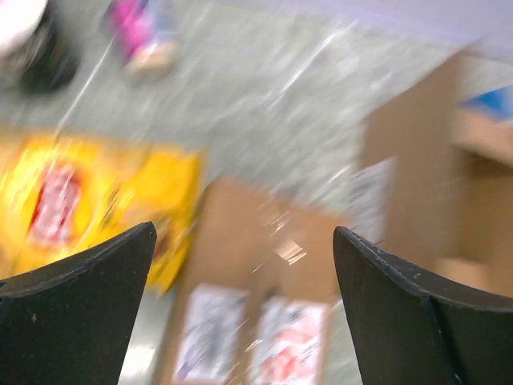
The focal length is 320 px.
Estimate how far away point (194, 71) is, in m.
0.40
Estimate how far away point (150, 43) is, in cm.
33.5
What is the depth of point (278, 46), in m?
0.44
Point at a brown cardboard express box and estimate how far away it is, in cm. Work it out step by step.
Position in the image: (237, 250)
Edge pixels: (181, 278), (329, 311)
Size in the image = sqrt((329 - 181)^2 + (311 - 278)^2) = 152 px
True size: about 14.4 cm
Distance from the camera = focal length * true size / size in the image = 320 * 14.4 / 152 = 30.3 cm
